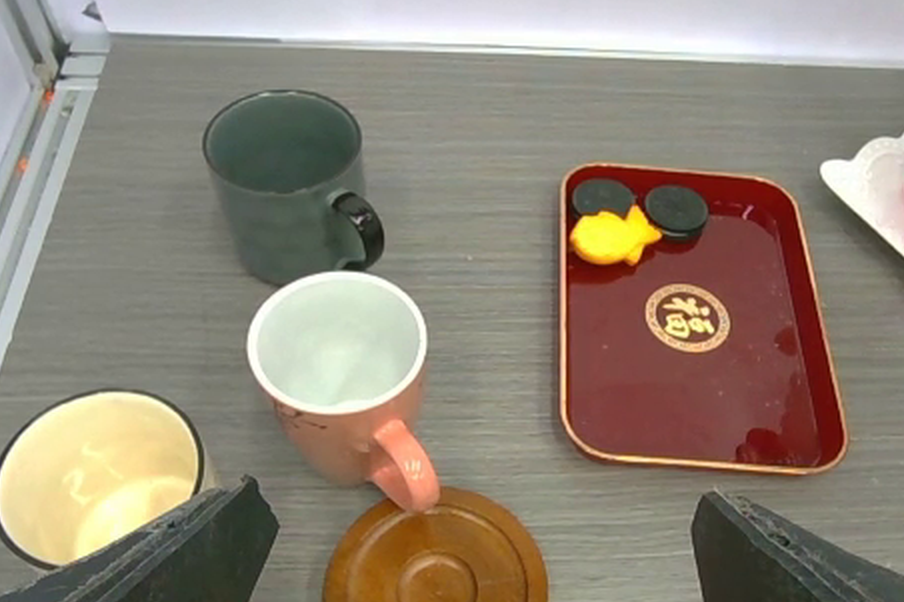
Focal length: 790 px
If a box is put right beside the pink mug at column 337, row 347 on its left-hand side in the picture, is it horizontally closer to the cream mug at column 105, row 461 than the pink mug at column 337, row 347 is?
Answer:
yes
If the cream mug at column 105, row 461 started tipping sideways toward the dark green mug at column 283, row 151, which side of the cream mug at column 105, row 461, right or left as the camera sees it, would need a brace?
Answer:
right
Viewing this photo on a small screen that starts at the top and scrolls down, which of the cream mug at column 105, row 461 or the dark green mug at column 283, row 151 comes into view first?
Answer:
the dark green mug
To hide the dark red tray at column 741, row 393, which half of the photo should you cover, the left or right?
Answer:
right
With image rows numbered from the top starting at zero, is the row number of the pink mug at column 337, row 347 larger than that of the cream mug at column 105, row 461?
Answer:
no
